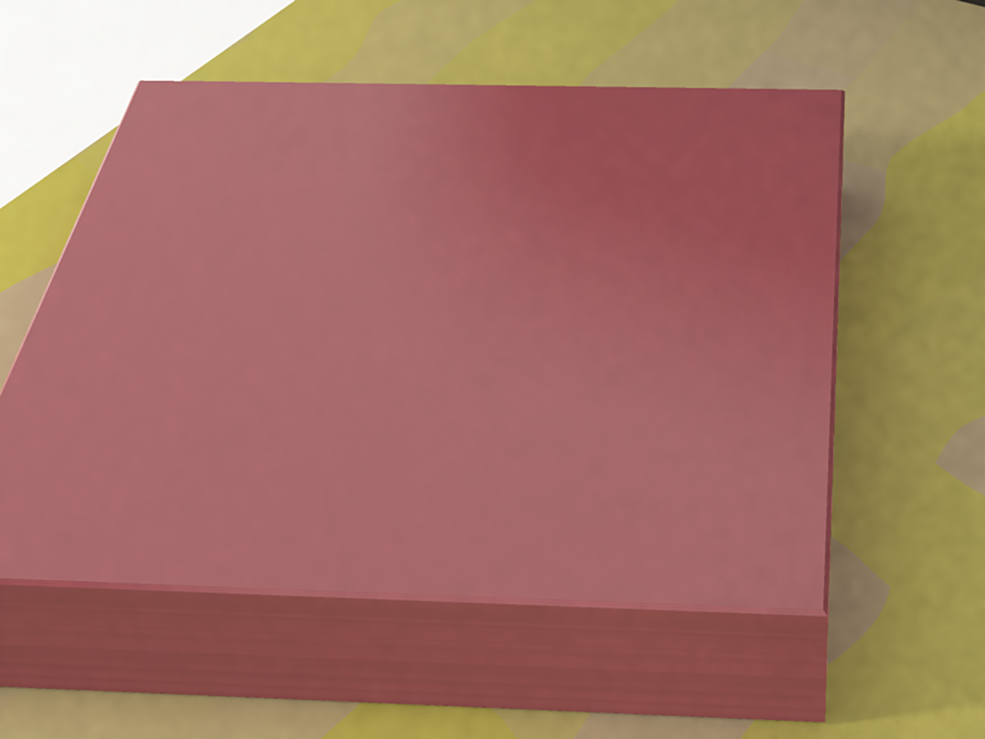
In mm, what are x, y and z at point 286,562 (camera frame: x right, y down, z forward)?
(-36, 34, 476)

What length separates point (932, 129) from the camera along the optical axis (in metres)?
0.63

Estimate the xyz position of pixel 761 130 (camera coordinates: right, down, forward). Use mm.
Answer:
(58, -51, 584)

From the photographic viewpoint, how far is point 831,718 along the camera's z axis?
47.4 centimetres

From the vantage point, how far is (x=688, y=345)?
0.52 metres

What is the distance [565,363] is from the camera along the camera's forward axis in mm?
519

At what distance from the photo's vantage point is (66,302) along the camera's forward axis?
1.789ft

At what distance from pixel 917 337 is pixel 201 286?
14.8 centimetres

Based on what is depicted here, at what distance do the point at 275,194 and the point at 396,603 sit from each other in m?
0.13

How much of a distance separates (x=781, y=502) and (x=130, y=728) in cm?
12.2

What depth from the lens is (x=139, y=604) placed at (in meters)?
0.47

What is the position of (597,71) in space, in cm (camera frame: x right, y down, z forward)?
(2.6, -7.2, 66.0)

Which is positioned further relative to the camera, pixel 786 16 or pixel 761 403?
pixel 786 16

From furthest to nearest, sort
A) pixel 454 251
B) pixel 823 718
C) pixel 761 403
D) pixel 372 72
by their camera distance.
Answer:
1. pixel 372 72
2. pixel 454 251
3. pixel 761 403
4. pixel 823 718

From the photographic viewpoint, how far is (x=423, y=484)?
491mm

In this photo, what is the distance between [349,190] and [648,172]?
0.06 m

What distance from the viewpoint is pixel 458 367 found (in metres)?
0.52

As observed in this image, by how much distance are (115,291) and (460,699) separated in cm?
12.2

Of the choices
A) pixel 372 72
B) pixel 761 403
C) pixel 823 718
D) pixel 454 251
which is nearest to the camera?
pixel 823 718

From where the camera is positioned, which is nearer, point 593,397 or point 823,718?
point 823,718

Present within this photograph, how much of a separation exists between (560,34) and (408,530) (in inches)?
8.91

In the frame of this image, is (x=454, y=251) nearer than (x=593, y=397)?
No

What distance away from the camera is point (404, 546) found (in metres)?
0.48
